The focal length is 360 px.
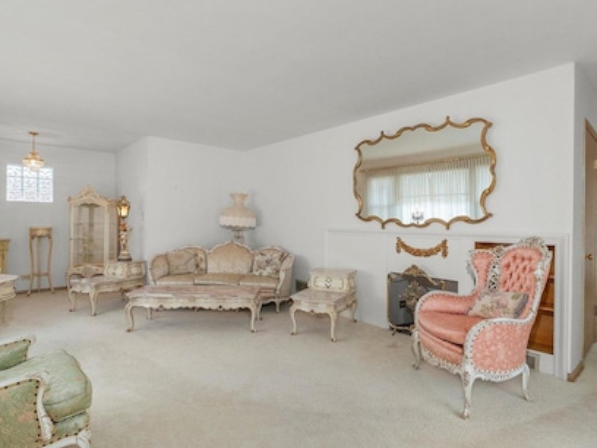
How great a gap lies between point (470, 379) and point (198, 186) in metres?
5.48

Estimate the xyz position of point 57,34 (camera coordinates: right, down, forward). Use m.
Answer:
(-1.82, -1.44, 2.79)

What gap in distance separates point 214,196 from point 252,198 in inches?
28.3

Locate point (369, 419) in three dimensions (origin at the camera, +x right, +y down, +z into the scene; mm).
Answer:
(498, 1360, 2455)

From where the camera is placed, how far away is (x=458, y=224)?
396 cm

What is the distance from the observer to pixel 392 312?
4426 mm

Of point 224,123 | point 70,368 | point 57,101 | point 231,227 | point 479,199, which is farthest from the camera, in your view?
point 231,227

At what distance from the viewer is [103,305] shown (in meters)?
5.86

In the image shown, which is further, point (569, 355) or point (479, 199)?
point (479, 199)

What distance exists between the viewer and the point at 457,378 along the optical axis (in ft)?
10.1

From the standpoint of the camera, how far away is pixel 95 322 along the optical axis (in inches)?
190

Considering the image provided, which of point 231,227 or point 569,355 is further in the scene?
point 231,227

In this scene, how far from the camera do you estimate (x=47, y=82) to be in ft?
12.4

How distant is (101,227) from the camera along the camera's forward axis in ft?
22.3

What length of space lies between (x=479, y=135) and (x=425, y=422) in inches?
112

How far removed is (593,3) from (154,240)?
607 cm

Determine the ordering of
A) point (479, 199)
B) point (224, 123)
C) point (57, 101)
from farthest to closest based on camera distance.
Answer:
point (224, 123)
point (57, 101)
point (479, 199)

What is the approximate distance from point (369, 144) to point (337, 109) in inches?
26.6

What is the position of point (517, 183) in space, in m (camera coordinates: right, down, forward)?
(2.18, -0.40, 3.48)

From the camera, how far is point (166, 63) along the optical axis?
3286 mm

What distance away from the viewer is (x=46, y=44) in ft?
9.70

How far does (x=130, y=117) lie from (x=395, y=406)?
481cm

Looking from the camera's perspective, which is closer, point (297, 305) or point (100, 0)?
point (100, 0)
